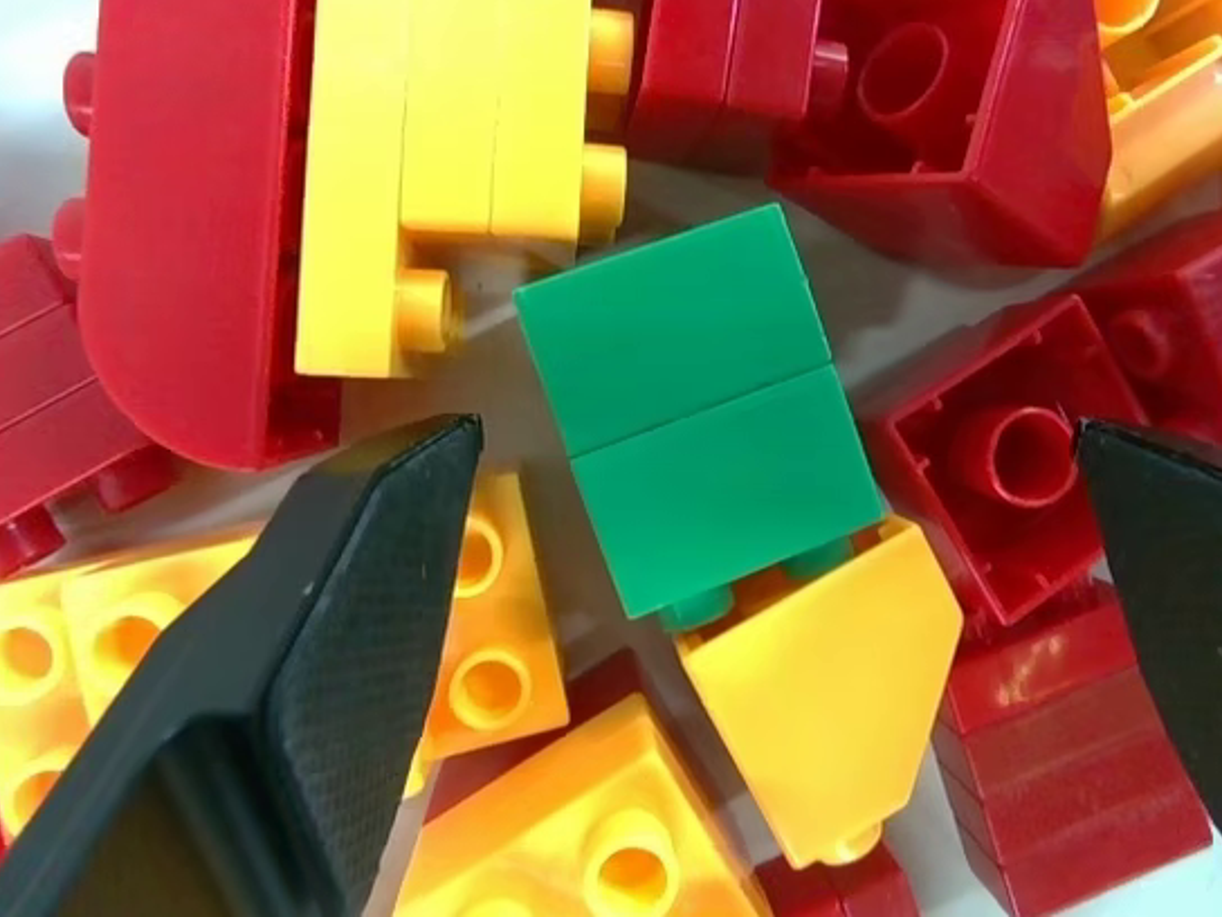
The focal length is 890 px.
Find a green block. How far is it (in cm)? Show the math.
Location: (652, 333)
Endpoints: (539, 375), (805, 279)
Size in the image = √((805 − 539)² + (375 − 279)²) = 283 px
Physical size ≈ 3.0 cm
Distance = focal length × physical size ÷ size in the image = 890 × 3.0 ÷ 283 = 9.4 cm
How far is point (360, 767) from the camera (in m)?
0.07
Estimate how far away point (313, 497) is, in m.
0.07
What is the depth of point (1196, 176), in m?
0.12
